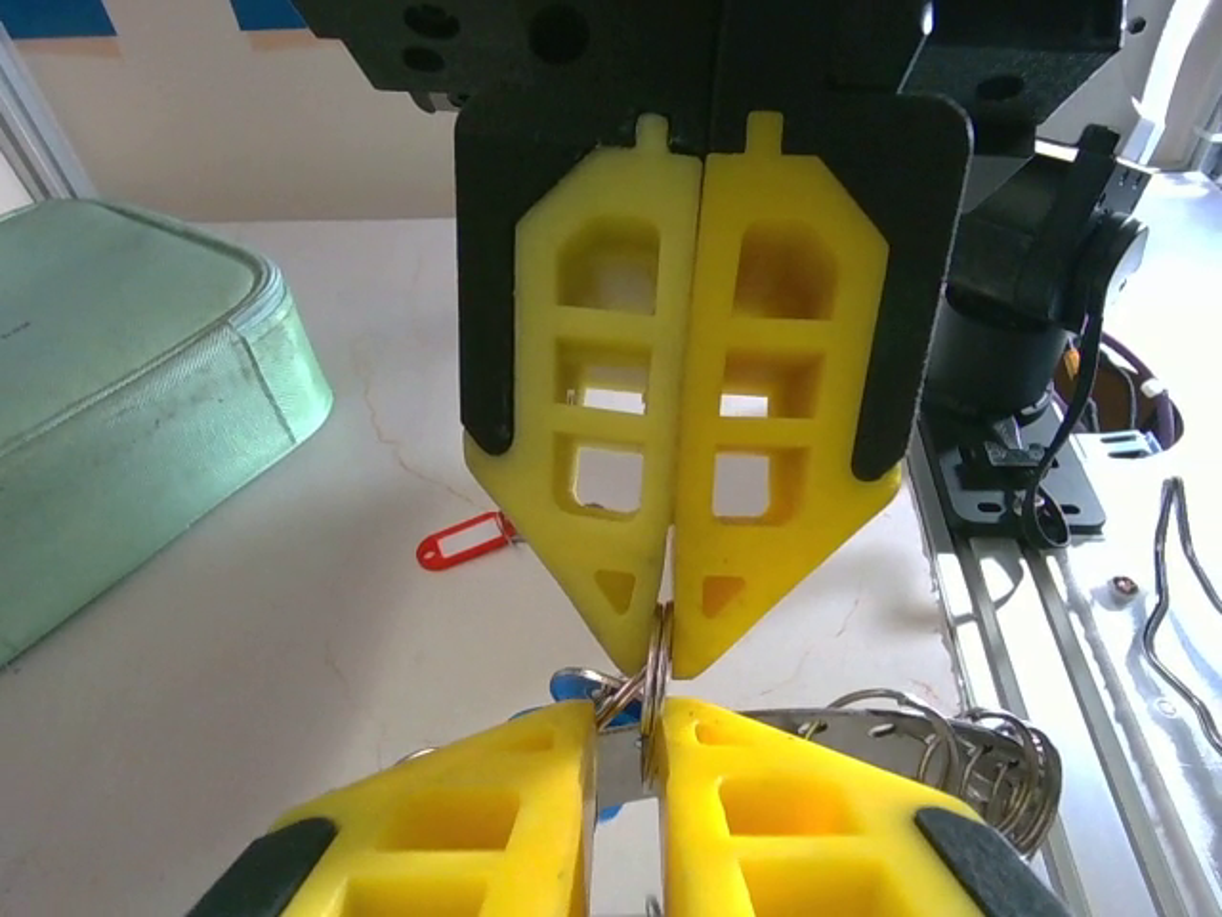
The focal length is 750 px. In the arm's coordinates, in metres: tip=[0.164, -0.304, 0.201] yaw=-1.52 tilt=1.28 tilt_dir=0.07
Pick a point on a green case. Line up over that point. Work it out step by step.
Green case: at (163, 377)
Spot straight below the gripper: below the picture
Error right in the picture ≈ -0.217 m
Error up in the picture ≈ 0.232 m
Picture right, in the arm's axes = (cos(yaw), sin(yaw)) = (cos(-1.52), sin(-1.52)) = (0.051, -0.999)
Picture up, in the arm's axes = (-sin(yaw), cos(yaw)) = (0.999, 0.051)
Move = error right · picture right + error up · picture up = -0.217 · (0.051, -0.999) + 0.232 · (0.999, 0.051) = (0.221, 0.229) m
New position = tip + move = (0.164, -0.304) + (0.221, 0.229) = (0.385, -0.075) m
Distance to move = √(0.221² + 0.229²) = 0.318 m
Lined up before moving (within 0.02 m)? 0.318 ≥ 0.02, so no
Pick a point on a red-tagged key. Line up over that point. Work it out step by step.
Red-tagged key: at (451, 539)
Spot straight below the gripper: below the picture
Error right in the picture ≈ -0.096 m
Error up in the picture ≈ 0.197 m
Picture right, in the arm's axes = (cos(yaw), sin(yaw)) = (cos(-1.52), sin(-1.52)) = (0.051, -0.999)
Picture up, in the arm's axes = (-sin(yaw), cos(yaw)) = (0.999, 0.051)
Move = error right · picture right + error up · picture up = -0.096 · (0.051, -0.999) + 0.197 · (0.999, 0.051) = (0.192, 0.106) m
New position = tip + move = (0.164, -0.304) + (0.192, 0.106) = (0.356, -0.198) m
Distance to move = √(0.192² + 0.106²) = 0.219 m
Lined up before moving (within 0.02 m)? 0.219 ≥ 0.02, so no
